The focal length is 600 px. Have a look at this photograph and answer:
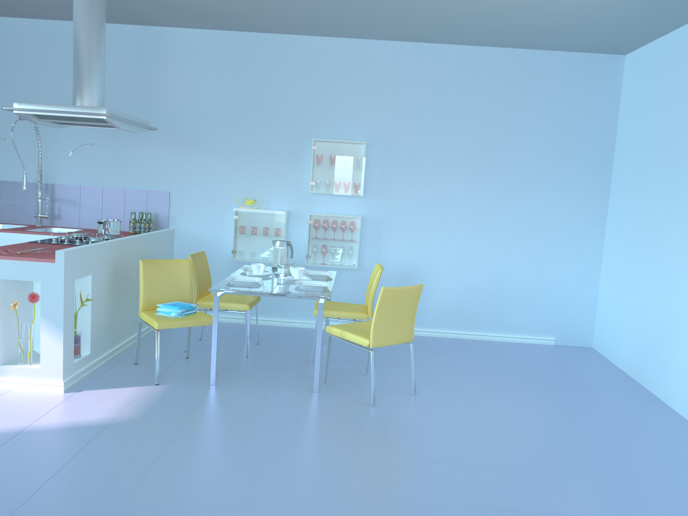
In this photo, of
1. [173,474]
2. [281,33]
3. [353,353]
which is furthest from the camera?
[281,33]

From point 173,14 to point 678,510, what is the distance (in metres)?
4.55

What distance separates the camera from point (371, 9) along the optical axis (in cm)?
417

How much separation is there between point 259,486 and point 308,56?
3.70 m

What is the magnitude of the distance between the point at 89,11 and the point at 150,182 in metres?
1.57

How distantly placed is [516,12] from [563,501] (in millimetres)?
3106

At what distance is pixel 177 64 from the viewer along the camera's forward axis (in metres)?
5.06

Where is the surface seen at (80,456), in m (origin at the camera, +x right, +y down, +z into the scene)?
(-1.15, 0.87, 2.61)

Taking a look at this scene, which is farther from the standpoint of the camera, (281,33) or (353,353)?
(281,33)

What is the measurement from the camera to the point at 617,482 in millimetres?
2691

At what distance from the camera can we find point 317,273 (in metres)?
4.47

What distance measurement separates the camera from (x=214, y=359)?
3613mm

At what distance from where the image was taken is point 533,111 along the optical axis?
5038 mm

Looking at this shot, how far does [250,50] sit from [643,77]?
3.15 meters

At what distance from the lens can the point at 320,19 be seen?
4.52 meters

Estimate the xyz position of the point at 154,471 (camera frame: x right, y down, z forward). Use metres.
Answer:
(-0.80, 0.90, 2.51)

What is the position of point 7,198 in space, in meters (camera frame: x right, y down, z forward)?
(-2.94, -0.52, 5.21)

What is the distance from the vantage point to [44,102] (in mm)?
5124

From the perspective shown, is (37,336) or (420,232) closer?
(37,336)

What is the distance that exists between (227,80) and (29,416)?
10.4 feet

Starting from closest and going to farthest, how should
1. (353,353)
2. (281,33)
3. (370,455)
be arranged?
(370,455), (353,353), (281,33)

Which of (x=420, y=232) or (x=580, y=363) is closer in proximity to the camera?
(x=580, y=363)

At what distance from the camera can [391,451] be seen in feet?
9.38
